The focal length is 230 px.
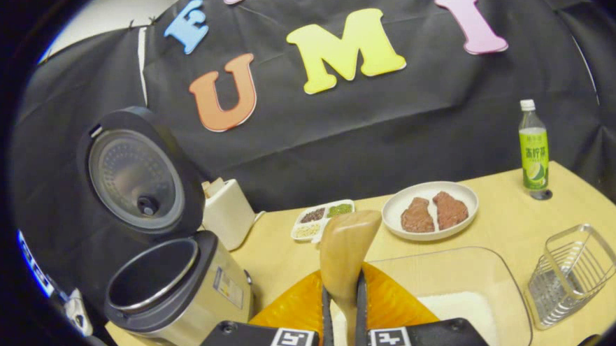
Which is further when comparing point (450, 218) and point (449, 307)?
point (450, 218)

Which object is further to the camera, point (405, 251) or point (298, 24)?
point (298, 24)

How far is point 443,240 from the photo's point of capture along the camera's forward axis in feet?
1.05

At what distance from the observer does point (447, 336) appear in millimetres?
45

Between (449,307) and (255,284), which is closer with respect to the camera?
(449,307)

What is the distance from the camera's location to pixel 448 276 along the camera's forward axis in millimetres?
243

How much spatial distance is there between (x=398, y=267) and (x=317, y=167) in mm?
494

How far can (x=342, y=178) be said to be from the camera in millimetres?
740

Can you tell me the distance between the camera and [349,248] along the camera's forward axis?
9.8cm

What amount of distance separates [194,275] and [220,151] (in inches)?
27.17

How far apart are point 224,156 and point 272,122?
0.24 metres

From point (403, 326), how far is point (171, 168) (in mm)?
311

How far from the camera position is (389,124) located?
648 mm

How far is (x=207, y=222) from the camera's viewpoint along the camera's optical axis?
0.50m

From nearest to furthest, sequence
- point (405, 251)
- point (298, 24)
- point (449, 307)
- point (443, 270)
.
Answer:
1. point (449, 307)
2. point (443, 270)
3. point (405, 251)
4. point (298, 24)

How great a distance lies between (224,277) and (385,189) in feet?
1.98

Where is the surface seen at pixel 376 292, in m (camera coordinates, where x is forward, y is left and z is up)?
(0.094, -0.032, -0.068)

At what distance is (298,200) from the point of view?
0.80 meters

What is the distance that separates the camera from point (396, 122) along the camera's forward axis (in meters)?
0.64

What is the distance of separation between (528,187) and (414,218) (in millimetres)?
270

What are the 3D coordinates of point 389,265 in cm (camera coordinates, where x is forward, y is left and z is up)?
(32.1, -12.9, -17.3)

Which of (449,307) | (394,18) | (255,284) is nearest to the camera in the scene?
(449,307)

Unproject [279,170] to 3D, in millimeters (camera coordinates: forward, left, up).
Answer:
(785, 101, 9)
